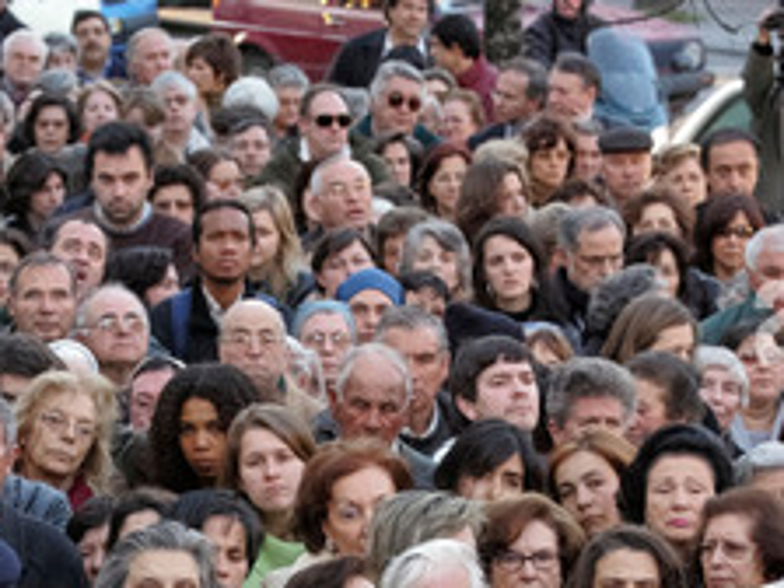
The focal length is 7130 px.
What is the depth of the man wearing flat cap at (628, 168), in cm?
3278.1
